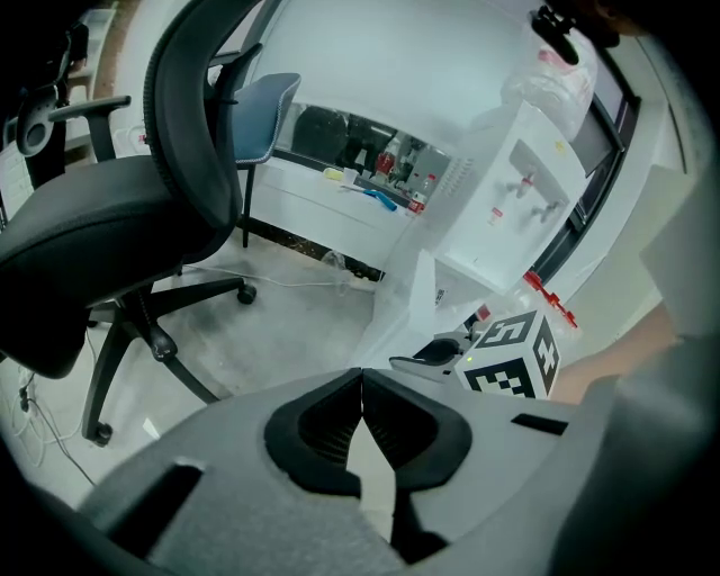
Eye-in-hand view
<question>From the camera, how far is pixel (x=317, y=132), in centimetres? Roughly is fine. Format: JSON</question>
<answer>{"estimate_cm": 101}</answer>
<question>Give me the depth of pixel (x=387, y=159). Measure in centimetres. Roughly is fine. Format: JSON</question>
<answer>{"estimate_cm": 102}</answer>
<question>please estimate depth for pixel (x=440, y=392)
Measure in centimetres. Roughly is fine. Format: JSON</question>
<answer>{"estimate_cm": 7}</answer>
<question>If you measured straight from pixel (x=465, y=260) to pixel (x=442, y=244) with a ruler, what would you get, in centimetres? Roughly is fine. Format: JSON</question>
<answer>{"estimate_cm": 10}</answer>
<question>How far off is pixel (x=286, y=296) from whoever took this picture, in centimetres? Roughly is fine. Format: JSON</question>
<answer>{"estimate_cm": 64}</answer>
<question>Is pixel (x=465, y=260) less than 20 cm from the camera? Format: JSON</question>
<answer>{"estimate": false}</answer>
